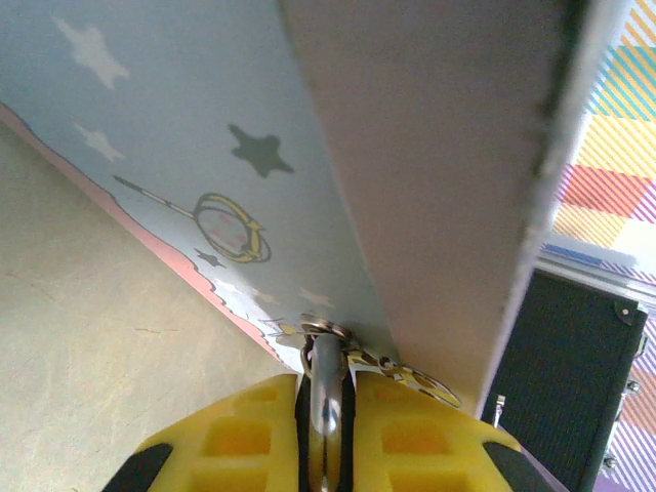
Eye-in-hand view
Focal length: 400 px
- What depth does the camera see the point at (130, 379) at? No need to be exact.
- Somewhere near 0.12 meters.
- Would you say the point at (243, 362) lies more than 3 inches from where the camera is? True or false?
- true
